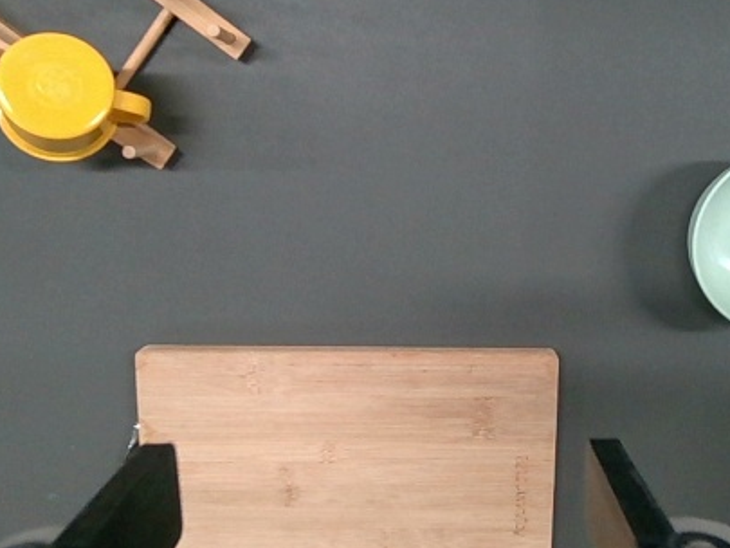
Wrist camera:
**Question:** Is the point at (101,422) more in the foreground than the point at (658,65)?
**Answer:** no

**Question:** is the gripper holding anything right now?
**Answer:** No, nothing between the fingers

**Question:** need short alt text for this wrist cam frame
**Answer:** Gripper above a wooden board, with a yellow mug on a wooden rack and a pale green bowl on a grey surface

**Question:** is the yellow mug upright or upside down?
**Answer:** Upside down

**Question:** Depth of the board at (348,487) from the viewer?
**Answer:** 57.8 centimeters

**Question:** Camera distance of the point at (401,42)?
**Answer:** 51.6 centimeters

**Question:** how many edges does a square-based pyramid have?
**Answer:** Eight

**Question:** I'd like to know the distance between the board at (348,487) and the point at (260,494).
**Answer:** 7.2 centimeters

